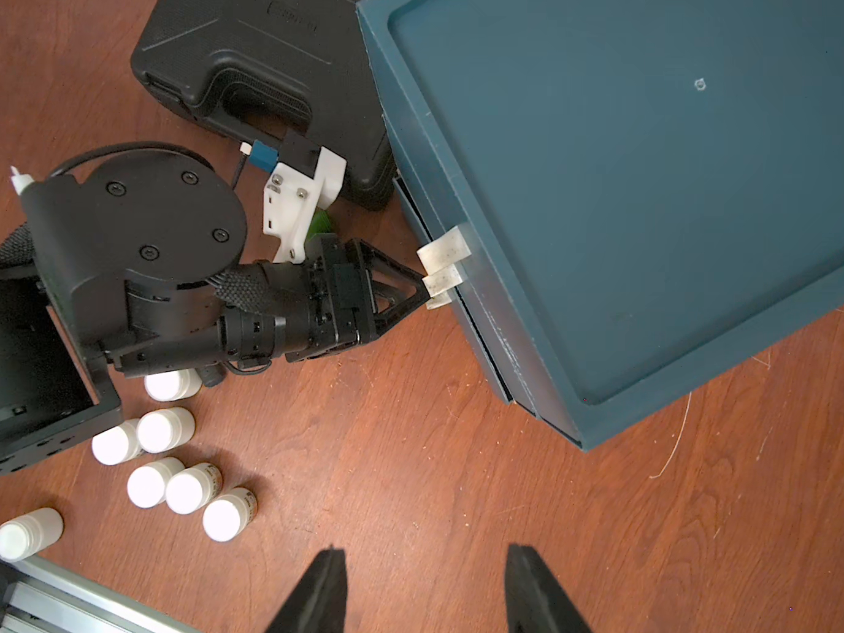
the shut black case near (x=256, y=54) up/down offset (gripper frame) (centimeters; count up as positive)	13.2
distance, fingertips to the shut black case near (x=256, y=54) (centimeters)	37.7
